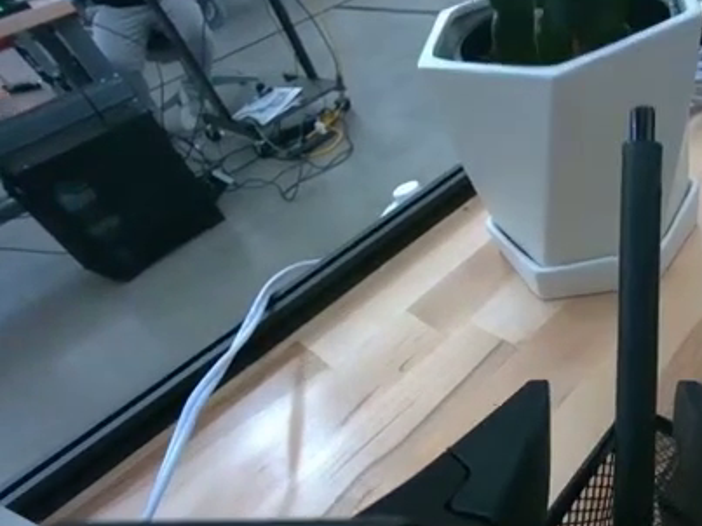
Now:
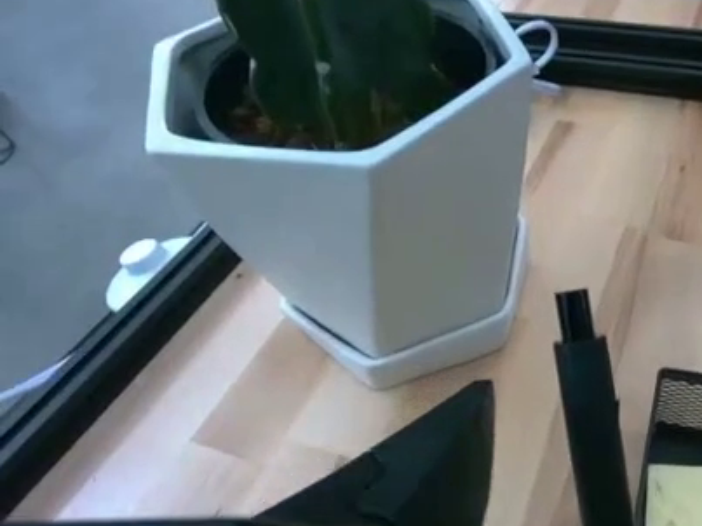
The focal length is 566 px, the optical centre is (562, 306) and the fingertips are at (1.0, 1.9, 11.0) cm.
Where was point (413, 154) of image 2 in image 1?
[589, 71]
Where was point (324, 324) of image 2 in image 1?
[513, 238]
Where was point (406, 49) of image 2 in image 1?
[606, 6]
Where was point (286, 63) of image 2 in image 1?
[515, 10]
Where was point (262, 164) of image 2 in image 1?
[484, 75]
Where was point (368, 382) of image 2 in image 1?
[535, 289]
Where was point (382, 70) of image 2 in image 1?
[584, 20]
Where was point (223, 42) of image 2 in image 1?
[482, 13]
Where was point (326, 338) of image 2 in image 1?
[512, 250]
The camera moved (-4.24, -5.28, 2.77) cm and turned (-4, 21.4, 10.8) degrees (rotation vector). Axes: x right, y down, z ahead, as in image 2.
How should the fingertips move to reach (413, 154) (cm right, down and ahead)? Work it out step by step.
Match in image 1: (589, 71)
Lens distortion: small
Corrected for the turn = (589, 71) rotated by (4, -21.4, -10.8) degrees = (314, 24)
Shift in y = 24 − 154 = -130 px
Pixels from centre = 24 − 306 = -282 px
Depth = (focal length × move down − pixels from centre × move ahead) / shift = (566 × (-5.28) − (-282) × 2.77) / (-130) = (-2988.48 − (-781.14)) / (-130) = -2207.34 / (-130) = 17.0 cm
Right of the camera = (x − centre x) × depth / focal length = (413 − 562) × 17.0 / 566 = -4.5 cm
Down from the camera = (y − centre y) × depth / focal length = (154 − 306) × 17.0 / 566 = -4.6 cm
Offset = (right, down, depth) − fingertips = (-4.5, -4.6, 17.0) − (1.0, 1.9, 11.0) = (-5.5, -6.5, 6.0) cm
If I closed now, would that point be between the fingertips? no
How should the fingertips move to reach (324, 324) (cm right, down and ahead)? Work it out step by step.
Match in image 1: (513, 238)
Lens distortion: small
Corrected for the turn = (513, 238) rotated by (4, -21.4, -10.8) degrees = (263, 220)
Shift in y = 220 − 324 = -104 px
Pixels from centre = 220 − 306 = -86 px
Depth = (focal length × move down − pixels from centre × move ahead) / shift = (566 × (-5.28) − (-86) × 2.77) / (-104) = (-2988.48 − (-238.22)) / (-104) = -2750.26 / (-104) = 26.4 cm
Right of the camera = (x − centre x) × depth / focal length = (324 − 562) × 26.4 / 566 = -11.1 cm
Down from the camera = (y − centre y) × depth / focal length = (324 − 306) × 26.4 / 566 = 0.8 cm
Offset = (right, down, depth) − fingertips = (-11.1, 0.8, 26.4) − (1.0, 1.9, 11.0) = (-12.1, -1.1, 15.4) cm
If I closed now, would that point be between the fingertips? no
